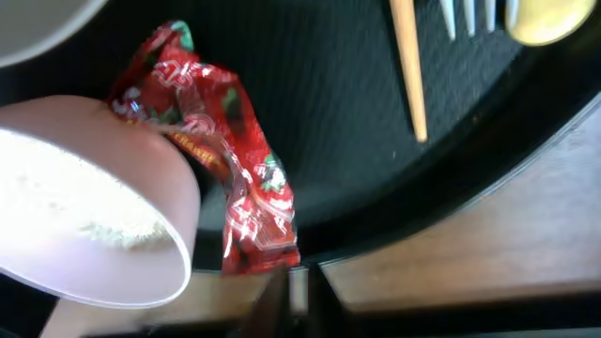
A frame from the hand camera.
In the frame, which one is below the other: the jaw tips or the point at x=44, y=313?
In the frame, the point at x=44, y=313 is below the jaw tips.
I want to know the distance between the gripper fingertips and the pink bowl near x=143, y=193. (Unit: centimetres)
I estimate 6.4 cm.
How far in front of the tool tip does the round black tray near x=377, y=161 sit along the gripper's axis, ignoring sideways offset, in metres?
Looks like 0.064 m.
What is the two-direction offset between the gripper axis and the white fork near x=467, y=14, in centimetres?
Move 5.7 cm right and 7.4 cm up.
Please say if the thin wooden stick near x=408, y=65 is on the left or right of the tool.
Right.
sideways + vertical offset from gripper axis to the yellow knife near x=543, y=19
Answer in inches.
You'd move 2.9 in right and 2.9 in up.
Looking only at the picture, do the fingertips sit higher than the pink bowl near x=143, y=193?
No.
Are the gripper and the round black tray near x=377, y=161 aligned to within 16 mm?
No
